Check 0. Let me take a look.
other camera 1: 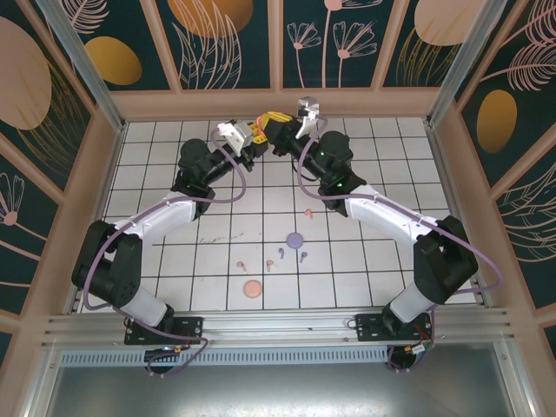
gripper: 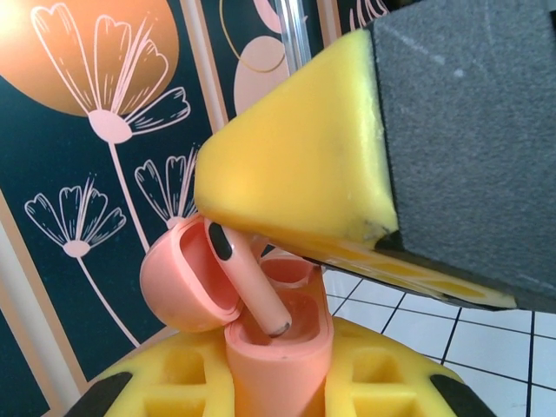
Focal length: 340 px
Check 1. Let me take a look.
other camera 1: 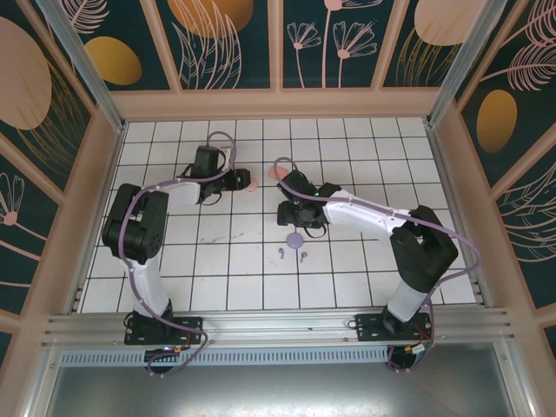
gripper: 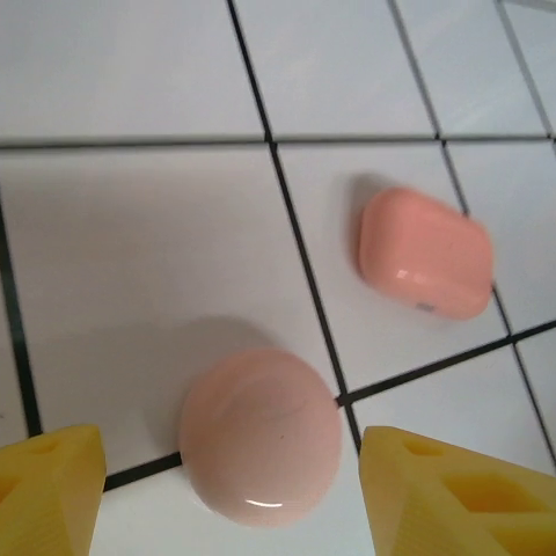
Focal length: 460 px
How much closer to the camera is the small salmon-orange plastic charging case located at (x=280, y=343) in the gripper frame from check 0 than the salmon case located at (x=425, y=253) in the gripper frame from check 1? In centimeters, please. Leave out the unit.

10.2

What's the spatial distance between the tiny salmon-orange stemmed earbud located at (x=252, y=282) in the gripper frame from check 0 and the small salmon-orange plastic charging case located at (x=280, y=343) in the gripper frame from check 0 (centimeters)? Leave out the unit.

1.4

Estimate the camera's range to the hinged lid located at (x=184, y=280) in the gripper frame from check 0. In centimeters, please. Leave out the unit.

5.9

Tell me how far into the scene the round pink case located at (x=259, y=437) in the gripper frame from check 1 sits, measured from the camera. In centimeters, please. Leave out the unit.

12.3

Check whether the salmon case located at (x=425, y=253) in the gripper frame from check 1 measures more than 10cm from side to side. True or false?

False

